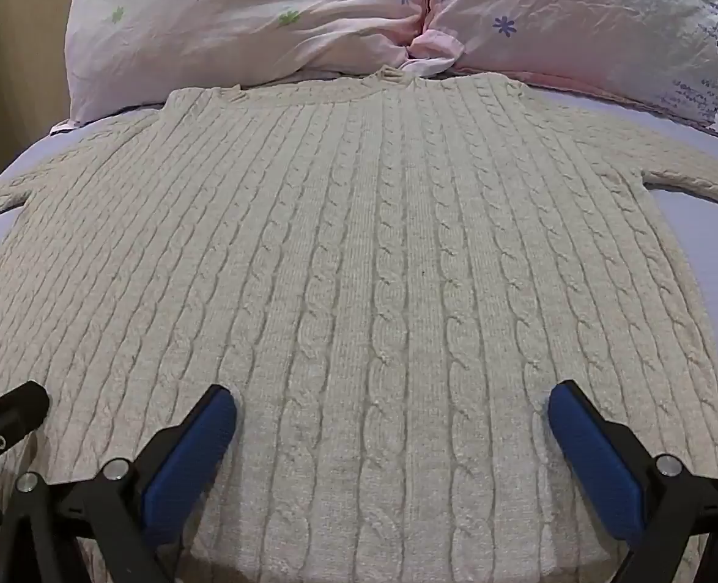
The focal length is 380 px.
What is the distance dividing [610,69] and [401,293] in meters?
0.417

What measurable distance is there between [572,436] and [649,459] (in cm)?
2.7

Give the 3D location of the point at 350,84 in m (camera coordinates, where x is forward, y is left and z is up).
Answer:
(0.341, 0.013, 0.209)

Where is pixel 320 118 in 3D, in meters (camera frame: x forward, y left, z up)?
(0.274, 0.033, 0.136)

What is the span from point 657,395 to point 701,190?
0.225 m

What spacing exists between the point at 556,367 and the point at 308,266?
10.4 centimetres

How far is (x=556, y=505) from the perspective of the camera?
0.082 metres

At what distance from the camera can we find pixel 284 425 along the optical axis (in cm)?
10.9

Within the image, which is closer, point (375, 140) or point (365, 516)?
point (365, 516)

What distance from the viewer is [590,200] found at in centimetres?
17.7

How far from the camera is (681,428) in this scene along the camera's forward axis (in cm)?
8.6

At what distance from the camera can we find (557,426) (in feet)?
0.309

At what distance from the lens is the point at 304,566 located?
7.9cm

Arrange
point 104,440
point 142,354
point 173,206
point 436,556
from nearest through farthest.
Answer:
point 436,556 < point 104,440 < point 142,354 < point 173,206

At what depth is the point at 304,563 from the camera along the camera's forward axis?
0.080 metres

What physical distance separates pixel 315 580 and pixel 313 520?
1.7 centimetres

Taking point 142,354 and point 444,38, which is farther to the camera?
point 444,38

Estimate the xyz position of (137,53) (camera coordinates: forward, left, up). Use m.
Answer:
(0.332, 0.280, 0.287)

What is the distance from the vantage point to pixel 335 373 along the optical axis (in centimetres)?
12.0

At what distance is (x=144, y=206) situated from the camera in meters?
0.206

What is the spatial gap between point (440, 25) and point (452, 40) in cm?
2.7

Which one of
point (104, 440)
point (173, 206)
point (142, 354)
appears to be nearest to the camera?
point (104, 440)

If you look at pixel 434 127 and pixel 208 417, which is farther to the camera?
pixel 434 127
